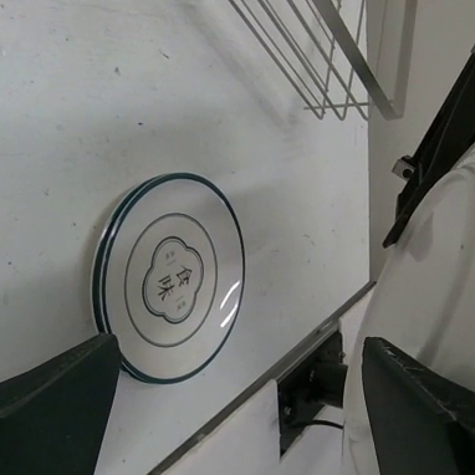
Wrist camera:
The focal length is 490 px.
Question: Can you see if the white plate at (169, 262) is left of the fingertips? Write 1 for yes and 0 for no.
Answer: 1

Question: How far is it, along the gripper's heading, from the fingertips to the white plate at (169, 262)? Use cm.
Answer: 21.1 centimeters

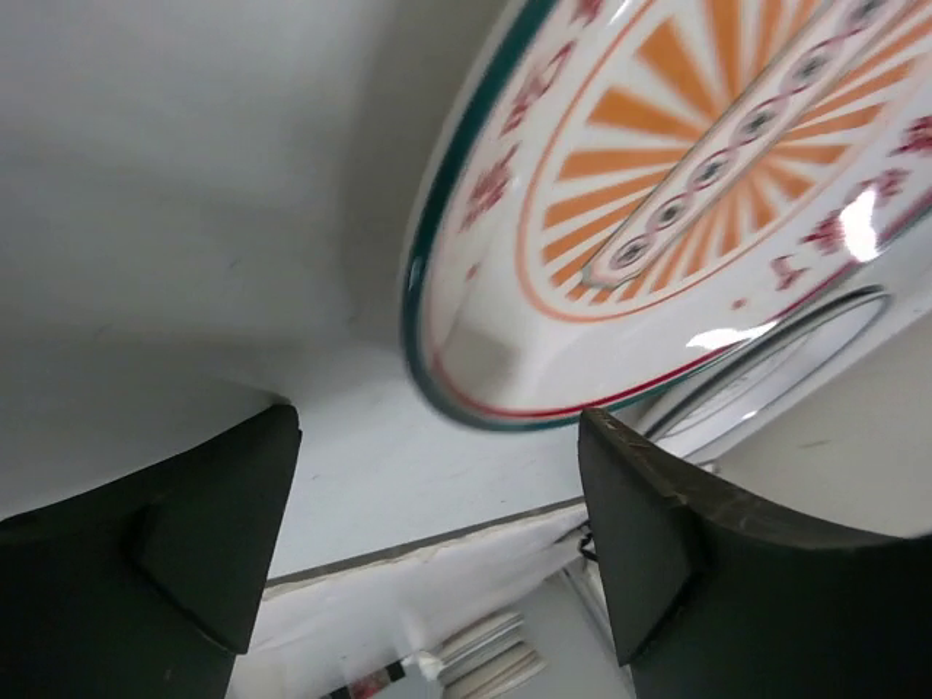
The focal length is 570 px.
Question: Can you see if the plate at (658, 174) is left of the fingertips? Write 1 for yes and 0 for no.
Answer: 0

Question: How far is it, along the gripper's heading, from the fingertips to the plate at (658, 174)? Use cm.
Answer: 4.1 centimeters

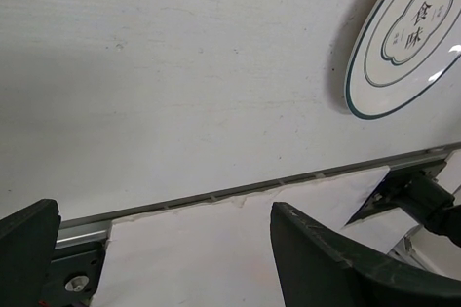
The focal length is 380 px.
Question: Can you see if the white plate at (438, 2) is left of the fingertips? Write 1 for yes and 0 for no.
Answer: 0

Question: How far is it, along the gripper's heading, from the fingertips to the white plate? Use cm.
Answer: 22.6 centimeters

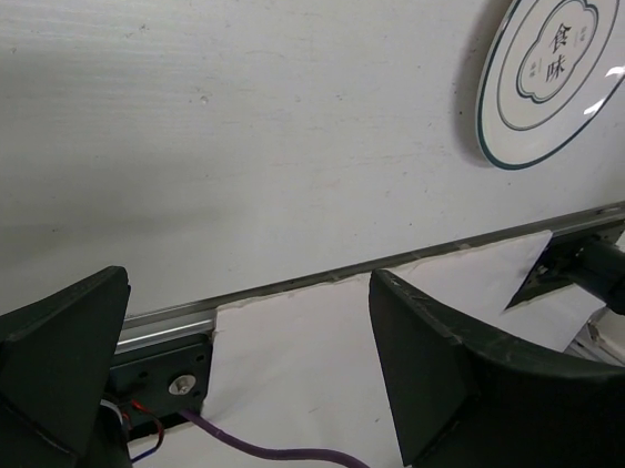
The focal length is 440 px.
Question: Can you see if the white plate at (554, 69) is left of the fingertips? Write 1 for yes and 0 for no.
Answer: 0

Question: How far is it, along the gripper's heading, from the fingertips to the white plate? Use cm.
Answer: 21.5 centimeters

